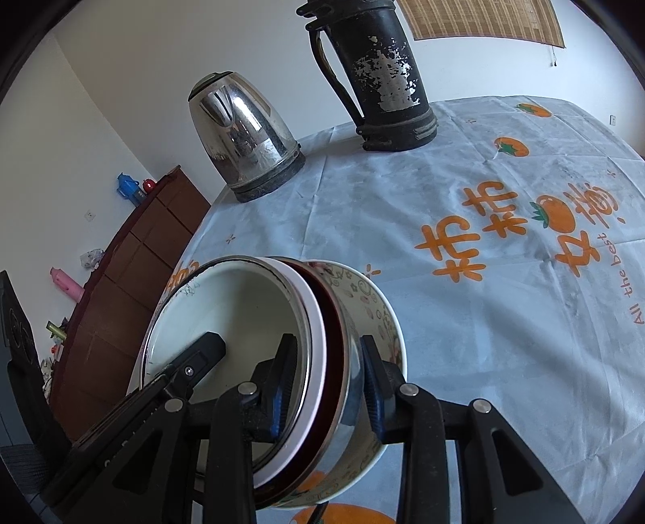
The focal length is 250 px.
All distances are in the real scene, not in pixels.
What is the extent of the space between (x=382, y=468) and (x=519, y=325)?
5.40 inches

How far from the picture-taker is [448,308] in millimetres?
170

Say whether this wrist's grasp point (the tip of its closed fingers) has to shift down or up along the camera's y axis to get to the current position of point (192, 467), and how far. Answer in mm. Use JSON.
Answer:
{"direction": "down", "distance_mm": 25}

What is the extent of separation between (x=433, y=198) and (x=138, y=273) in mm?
1973

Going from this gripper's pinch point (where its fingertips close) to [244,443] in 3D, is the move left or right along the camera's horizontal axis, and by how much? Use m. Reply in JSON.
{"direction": "left", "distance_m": 0.024}

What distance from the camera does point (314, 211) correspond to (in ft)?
1.04

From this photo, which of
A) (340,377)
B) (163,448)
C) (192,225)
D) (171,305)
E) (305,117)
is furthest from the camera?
(192,225)

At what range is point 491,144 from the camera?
0.858ft

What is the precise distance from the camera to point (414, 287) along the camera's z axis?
0.19 meters

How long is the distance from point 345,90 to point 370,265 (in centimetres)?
29.2

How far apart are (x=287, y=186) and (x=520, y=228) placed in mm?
347

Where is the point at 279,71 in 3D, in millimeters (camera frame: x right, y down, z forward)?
(-290, -1312, 1151)

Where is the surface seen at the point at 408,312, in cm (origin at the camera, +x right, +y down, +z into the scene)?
(6.4, 2.7, 18.3)

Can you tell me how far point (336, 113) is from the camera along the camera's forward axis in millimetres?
1380

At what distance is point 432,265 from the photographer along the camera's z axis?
0.20 meters

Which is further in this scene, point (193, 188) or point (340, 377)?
point (193, 188)

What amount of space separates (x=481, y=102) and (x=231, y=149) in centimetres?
52.5

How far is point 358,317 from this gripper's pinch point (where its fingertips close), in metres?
0.04

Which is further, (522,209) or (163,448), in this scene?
(522,209)

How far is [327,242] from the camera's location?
0.27 m

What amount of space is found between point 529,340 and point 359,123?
0.37 metres

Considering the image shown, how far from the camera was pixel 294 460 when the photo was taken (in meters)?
0.07

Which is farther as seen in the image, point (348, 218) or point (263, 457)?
point (348, 218)

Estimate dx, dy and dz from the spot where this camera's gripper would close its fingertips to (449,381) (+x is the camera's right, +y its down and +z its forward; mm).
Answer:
(82, 33, 11)

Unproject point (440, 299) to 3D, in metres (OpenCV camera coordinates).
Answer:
(0.089, 0.017, 0.177)

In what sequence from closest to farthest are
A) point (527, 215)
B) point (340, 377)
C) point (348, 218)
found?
point (340, 377) → point (527, 215) → point (348, 218)

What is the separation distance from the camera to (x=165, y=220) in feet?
5.74
